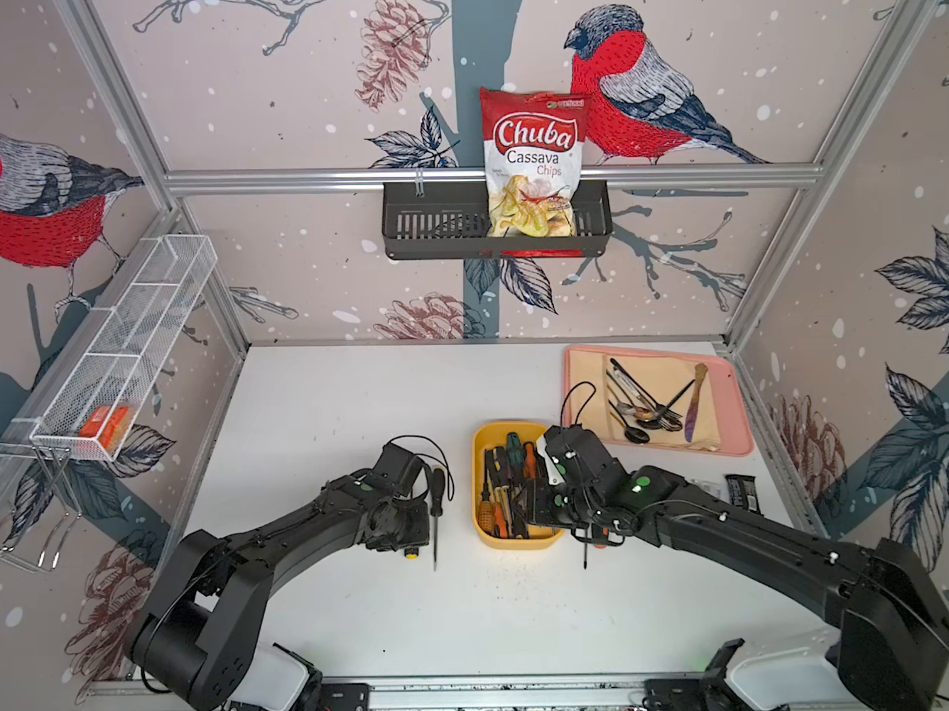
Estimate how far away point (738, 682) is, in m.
0.625
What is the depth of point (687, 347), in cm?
122.2
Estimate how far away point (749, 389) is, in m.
1.201
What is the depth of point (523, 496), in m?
0.785
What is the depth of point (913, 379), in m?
0.786
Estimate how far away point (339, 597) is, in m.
0.855
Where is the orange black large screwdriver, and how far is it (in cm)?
(604, 548), 89.3 cm
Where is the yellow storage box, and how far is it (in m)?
(506, 455), 0.996 m
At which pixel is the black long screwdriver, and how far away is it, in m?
(437, 490), 0.949 m
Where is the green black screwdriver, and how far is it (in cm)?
(516, 466), 98.0 cm
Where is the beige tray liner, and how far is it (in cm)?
(628, 398), 111.3 cm
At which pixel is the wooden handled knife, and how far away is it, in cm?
(701, 369), 116.5 cm
